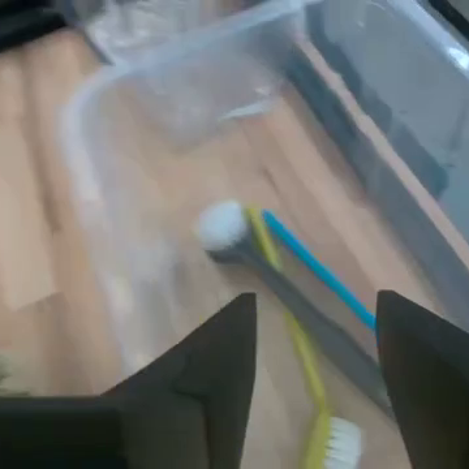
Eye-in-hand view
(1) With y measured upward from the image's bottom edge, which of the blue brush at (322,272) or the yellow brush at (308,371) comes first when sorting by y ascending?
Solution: the yellow brush
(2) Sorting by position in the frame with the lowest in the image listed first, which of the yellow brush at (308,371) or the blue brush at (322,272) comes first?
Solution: the yellow brush
